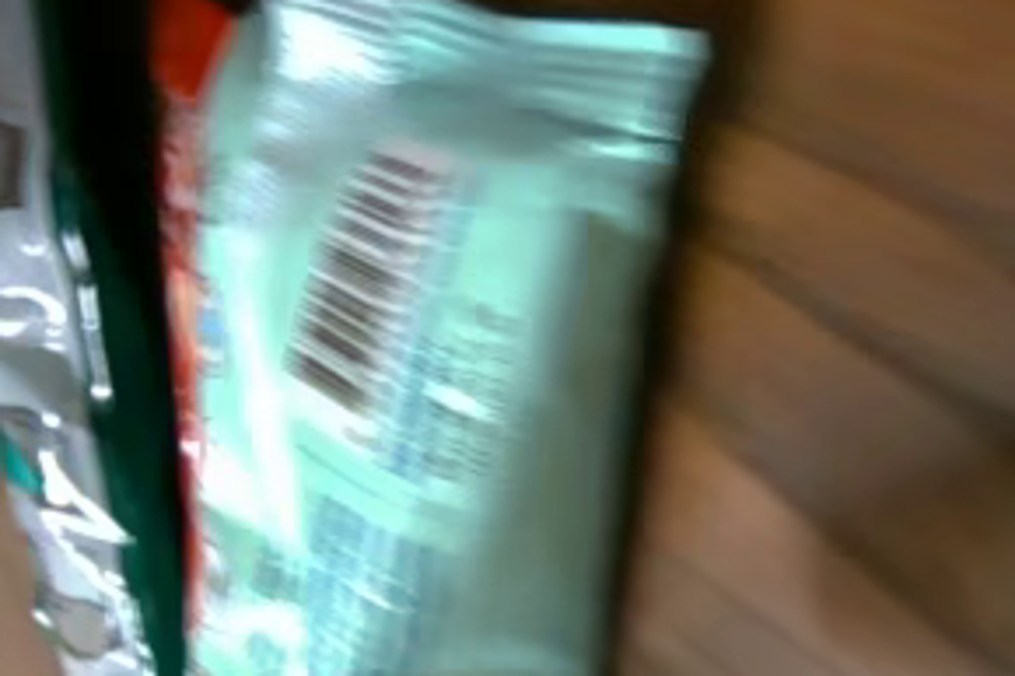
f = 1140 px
real length of the barcode at (376,250)? Tell me briefly.
Roughly 2.4 centimeters.

Looking at this photo, what's the depth of the mint-green packet at (446,134)? Tell me briefly.
Somewhere near 10.3 centimeters.

What distance is the barcode at (376,250) from the camera at? Tell me briefly.
10.5 centimeters, roughly.

